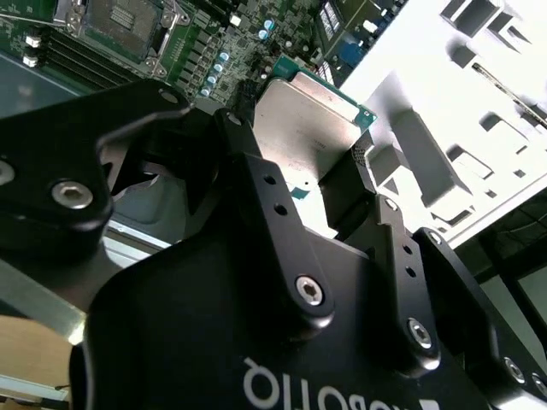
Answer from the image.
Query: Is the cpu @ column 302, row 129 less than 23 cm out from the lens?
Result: yes
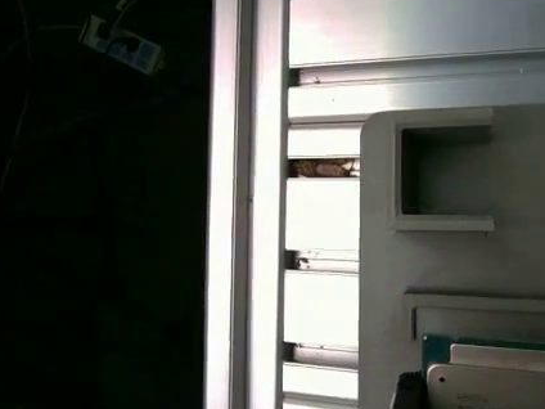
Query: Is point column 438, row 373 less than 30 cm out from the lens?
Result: yes
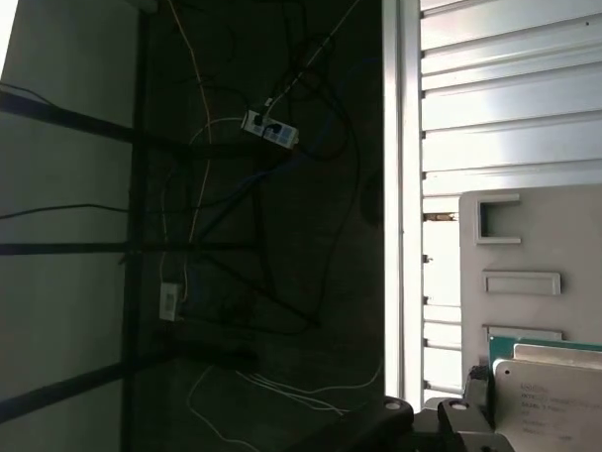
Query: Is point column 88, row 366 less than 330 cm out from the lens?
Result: yes
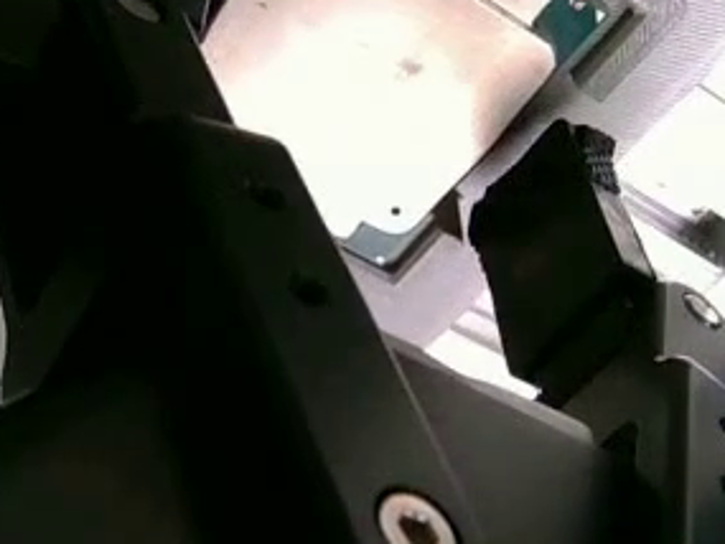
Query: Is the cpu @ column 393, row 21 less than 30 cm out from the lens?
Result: yes
